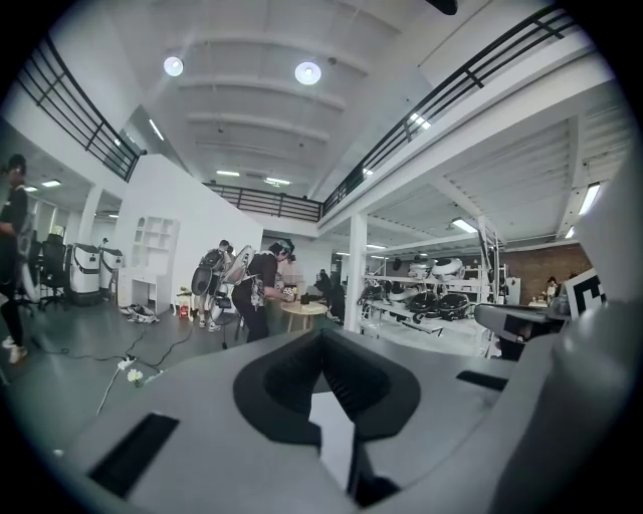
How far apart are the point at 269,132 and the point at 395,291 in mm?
7400

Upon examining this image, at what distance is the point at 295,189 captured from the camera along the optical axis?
9.16 m

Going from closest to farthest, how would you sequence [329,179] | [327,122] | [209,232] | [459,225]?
[459,225] → [209,232] → [327,122] → [329,179]

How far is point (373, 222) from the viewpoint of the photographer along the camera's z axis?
387.1cm

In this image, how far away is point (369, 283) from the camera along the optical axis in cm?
306.6

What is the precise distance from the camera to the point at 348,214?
3.50m

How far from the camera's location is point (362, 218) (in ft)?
10.38

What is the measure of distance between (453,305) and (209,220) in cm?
466.0

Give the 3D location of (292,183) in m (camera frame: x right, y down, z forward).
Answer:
(-1.651, -4.291, 8.829)

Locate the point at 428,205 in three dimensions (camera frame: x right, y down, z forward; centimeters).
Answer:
(240.0, -105.2, 287.3)

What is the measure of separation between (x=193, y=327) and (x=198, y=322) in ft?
0.91

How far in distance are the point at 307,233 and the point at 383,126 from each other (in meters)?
4.53

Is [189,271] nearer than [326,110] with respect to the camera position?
Yes

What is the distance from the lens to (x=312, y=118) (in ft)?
15.60

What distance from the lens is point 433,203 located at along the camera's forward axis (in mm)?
2755

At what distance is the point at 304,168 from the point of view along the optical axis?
7642 mm

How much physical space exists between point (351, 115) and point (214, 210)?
5.20 metres

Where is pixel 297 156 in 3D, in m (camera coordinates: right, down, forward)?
(-1.080, -4.800, 6.778)

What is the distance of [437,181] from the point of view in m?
1.81

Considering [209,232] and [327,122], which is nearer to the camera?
[209,232]

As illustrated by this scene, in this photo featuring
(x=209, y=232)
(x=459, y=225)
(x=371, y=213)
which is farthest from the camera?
(x=371, y=213)

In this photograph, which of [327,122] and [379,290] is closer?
[379,290]

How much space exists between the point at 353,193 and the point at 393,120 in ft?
10.53
